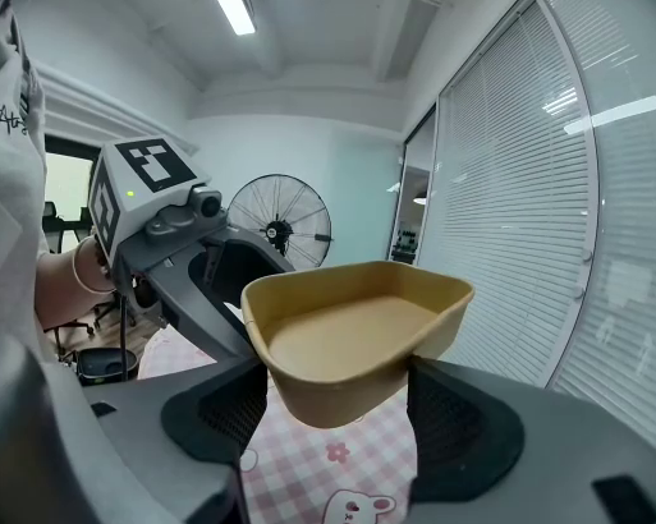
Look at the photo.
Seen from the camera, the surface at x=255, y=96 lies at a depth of 206 cm.
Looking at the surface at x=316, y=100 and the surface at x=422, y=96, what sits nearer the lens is the surface at x=422, y=96.
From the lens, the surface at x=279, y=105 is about 206 cm away.
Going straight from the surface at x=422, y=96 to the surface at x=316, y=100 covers 131 cm.
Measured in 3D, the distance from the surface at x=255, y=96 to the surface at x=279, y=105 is 41 cm.
